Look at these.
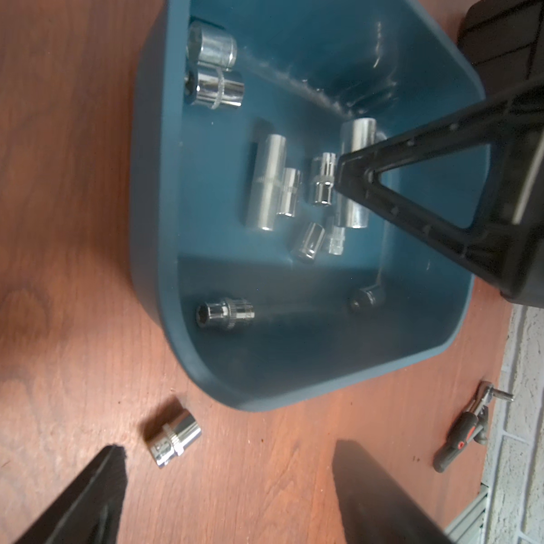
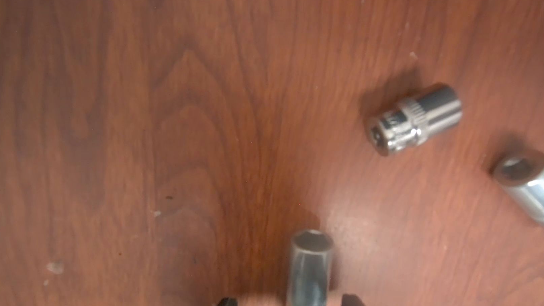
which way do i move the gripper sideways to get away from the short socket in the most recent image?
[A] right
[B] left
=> B
